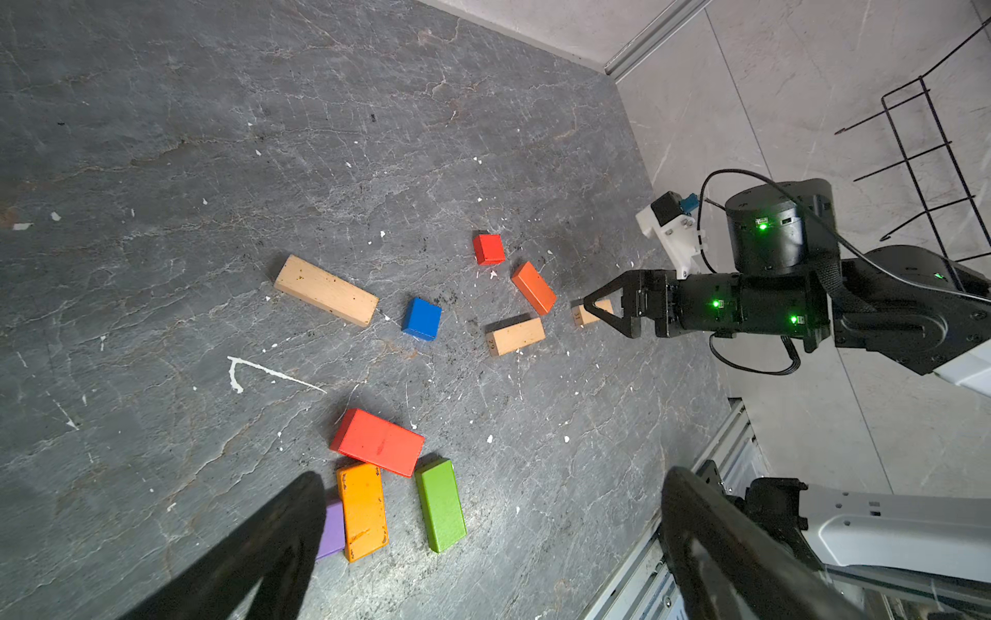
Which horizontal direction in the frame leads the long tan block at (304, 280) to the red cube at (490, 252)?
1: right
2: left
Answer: 1
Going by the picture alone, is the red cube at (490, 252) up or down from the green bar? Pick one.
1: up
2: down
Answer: 1
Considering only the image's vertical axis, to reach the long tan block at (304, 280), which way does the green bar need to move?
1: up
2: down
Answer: 1
